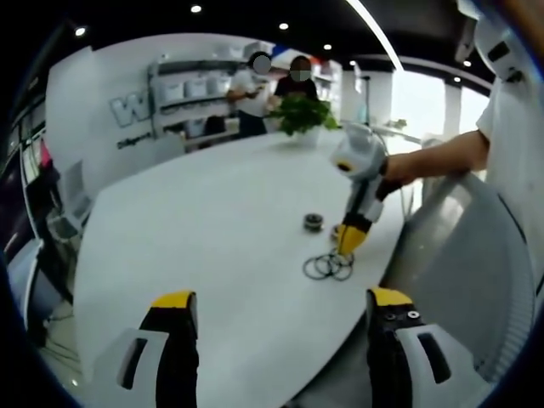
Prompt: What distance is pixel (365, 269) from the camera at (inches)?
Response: 10.0 inches

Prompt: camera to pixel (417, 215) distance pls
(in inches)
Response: 12.7 inches

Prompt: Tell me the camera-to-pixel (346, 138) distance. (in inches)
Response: 9.5 inches

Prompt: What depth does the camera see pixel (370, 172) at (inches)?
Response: 9.3 inches

